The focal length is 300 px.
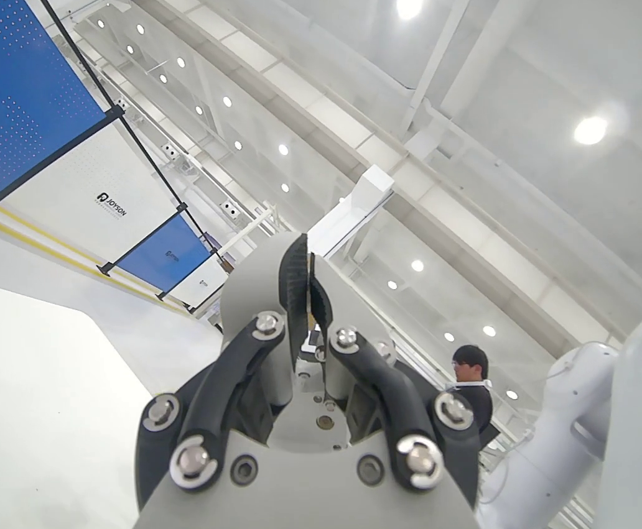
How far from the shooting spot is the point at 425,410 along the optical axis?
2.96 inches

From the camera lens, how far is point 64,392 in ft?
1.264

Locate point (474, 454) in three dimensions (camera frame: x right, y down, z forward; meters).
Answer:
(0.037, 0.045, 0.069)

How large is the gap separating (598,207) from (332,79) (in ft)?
15.229

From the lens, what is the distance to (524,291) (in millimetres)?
4583

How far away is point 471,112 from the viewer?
3993mm

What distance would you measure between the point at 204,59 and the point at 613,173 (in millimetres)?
6900

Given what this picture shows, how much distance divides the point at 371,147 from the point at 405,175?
77.7cm

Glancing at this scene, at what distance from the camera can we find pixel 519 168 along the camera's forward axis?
4.076m

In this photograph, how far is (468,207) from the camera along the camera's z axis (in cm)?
489.5

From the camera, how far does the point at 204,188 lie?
6.589m

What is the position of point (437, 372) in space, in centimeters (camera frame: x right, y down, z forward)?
(250.3, 232.2, 635.7)

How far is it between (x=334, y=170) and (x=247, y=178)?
97.34 inches

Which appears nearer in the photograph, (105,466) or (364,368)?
(364,368)

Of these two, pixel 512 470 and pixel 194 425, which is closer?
pixel 194 425

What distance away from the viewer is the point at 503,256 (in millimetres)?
4673

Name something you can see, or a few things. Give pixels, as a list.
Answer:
- thin flat key [310, 319]

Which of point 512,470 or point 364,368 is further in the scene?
point 512,470
